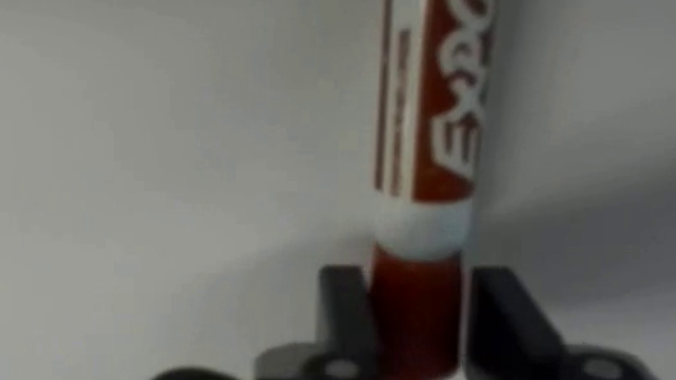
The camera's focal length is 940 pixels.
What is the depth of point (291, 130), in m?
0.17
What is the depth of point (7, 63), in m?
0.17
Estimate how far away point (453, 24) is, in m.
0.14
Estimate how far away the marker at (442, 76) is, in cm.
15.4
